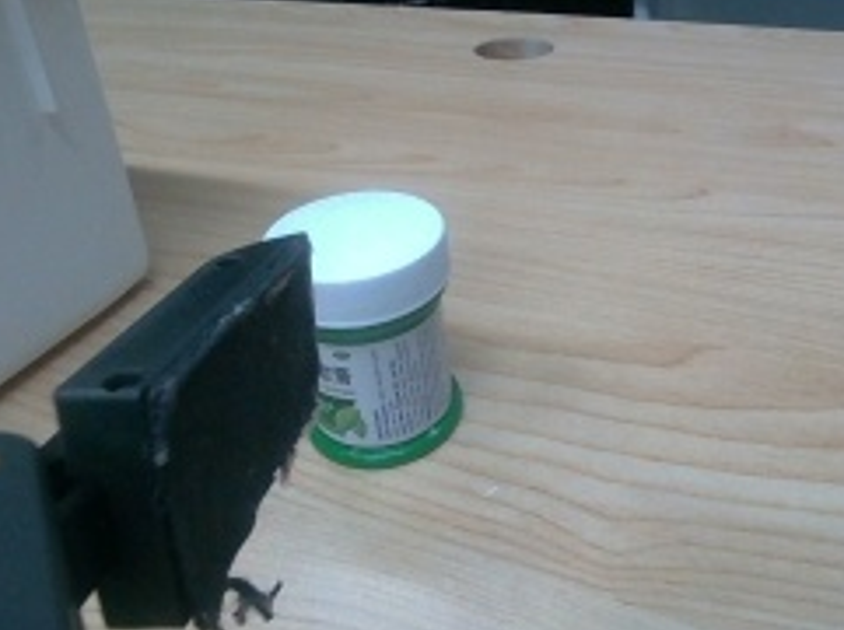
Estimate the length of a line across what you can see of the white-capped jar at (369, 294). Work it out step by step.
True size ≈ 6.5 cm
Edges: (347, 193), (406, 460)
Size in the image = √((406 - 347)² + (460 - 193)²) = 273 px
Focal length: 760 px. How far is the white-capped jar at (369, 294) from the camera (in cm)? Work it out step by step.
Depth = focal length × true size / size in the image = 760 × 6.5 / 273 = 18.1 cm
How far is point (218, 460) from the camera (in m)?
0.074
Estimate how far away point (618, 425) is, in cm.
19.0
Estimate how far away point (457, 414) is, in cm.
19.3
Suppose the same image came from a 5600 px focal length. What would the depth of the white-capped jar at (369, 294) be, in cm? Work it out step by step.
Depth = focal length × true size / size in the image = 5600 × 6.5 / 273 = 133.3 cm
